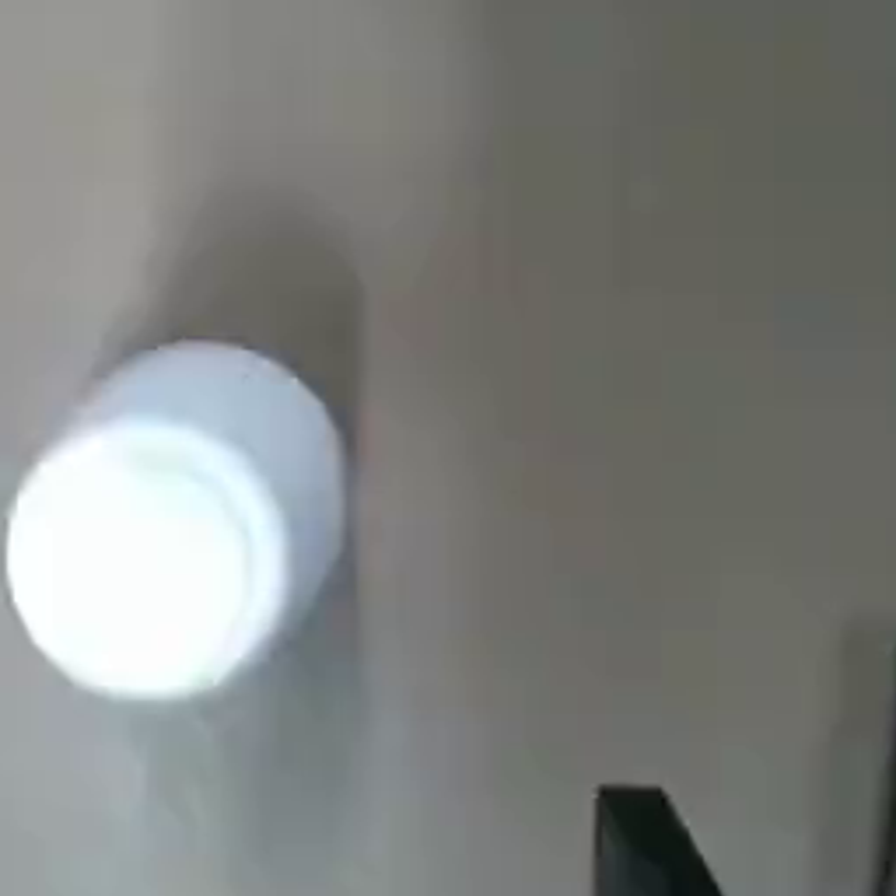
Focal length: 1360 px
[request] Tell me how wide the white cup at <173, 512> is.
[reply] About 5.9cm
